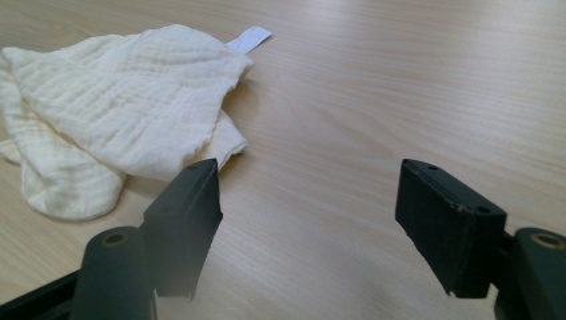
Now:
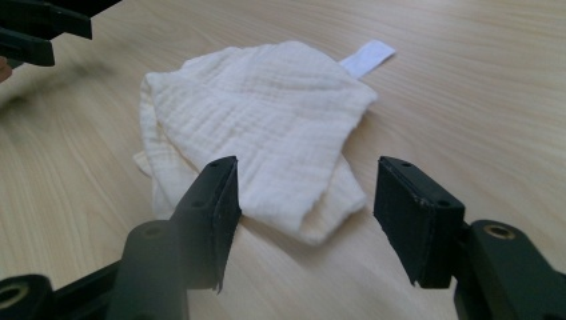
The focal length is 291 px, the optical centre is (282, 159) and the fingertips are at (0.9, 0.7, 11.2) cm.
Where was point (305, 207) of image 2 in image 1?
[186, 151]
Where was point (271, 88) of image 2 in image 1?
[155, 65]
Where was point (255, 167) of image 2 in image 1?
[139, 131]
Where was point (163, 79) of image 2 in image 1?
[26, 53]
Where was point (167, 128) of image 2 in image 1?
[34, 103]
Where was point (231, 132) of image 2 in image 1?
[112, 103]
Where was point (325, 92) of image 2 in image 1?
[205, 62]
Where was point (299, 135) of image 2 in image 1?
[183, 100]
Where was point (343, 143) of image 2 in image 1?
[223, 98]
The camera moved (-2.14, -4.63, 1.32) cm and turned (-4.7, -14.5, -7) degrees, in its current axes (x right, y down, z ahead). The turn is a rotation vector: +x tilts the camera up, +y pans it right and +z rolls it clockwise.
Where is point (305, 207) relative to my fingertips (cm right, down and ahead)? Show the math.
Same point in image 1: (186, 151)
Lens distortion: small
With the camera's turn undone = (186, 151) rotated by (4.7, 14.5, 7) degrees = (265, 121)
Disparity in y = 121 − 207 = -86 px
Pixels from centre = 121 − 159 = -38 px
Depth = (focal length × move down − pixels from centre × move ahead) ÷ disparity = (291 × (-4.63) − (-38) × 1.32) ÷ (-86) = (-1347.33 − (-50.16)) ÷ (-86) = -1297.17 ÷ (-86) = 15.1 cm
Right of the camera = (x − centre x) × depth ÷ focal length = (305 − 282) × 15.1 ÷ 291 = 1.2 cm
Down from the camera = (y − centre y) × depth ÷ focal length = (207 − 159) × 15.1 ÷ 291 = 2.5 cm
From the fingertips = (right, down, depth) − fingertips = (1.2, 2.5, 15.1) − (0.9, 0.7, 11.2) = (0.3, 1.8, 3.9) cm
Between the fingers? no
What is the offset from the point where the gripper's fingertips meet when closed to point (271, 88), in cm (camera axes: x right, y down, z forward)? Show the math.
Same point in image 1: (155, 65)
Lens distortion: small
With the camera's turn undone = (155, 65) rotated by (4.7, 14.5, 7) degrees = (246, 35)
Disparity in y = 35 − 88 = -53 px
Pixels from centre = 35 − 159 = -124 px
Depth = (focal length × move down − pixels from centre × move ahead) ÷ disparity = (291 × (-4.63) − (-124) × 1.32) ÷ (-53) = (-1347.33 − (-163.68)) ÷ (-53) = -1183.65 ÷ (-53) = 22.3 cm
Right of the camera = (x − centre x) × depth ÷ focal length = (271 − 282) × 22.3 ÷ 291 = -0.8 cm
Down from the camera = (y − centre y) × depth ÷ focal length = (88 − 159) × 22.3 ÷ 291 = -5.4 cm
From the fingertips = (right, down, depth) − fingertips = (-0.8, -5.4, 22.3) − (0.9, 0.7, 11.2) = (-1.7, -6.1, 11.1) cm
Between the fingers? no
